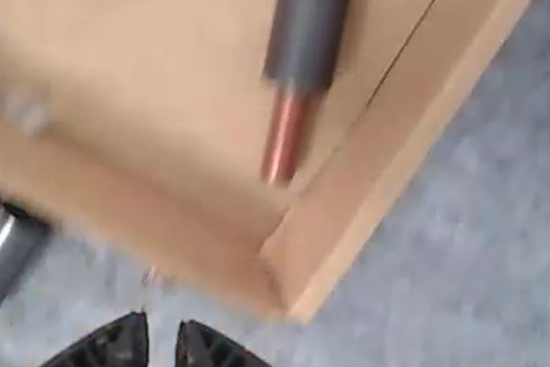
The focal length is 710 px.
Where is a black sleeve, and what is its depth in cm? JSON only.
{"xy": [312, 19], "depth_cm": 18.6}
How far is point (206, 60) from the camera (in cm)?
20.3
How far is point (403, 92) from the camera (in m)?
0.185
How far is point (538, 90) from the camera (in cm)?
20.1
